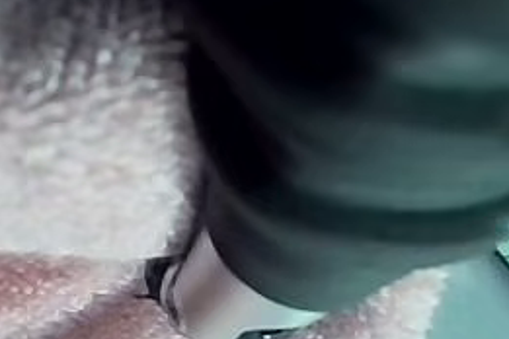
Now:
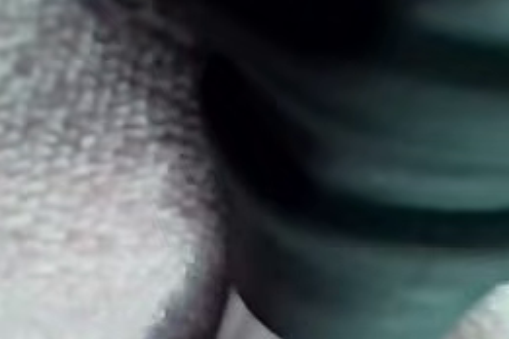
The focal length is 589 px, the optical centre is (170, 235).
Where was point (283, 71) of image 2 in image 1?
on the gripper
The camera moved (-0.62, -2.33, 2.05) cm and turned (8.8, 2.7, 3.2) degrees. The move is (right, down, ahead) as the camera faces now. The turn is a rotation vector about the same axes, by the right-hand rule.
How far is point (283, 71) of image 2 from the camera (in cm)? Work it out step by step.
In image 1: it moves with the camera, so can't triangulate
Depth ≈ 6.1 cm
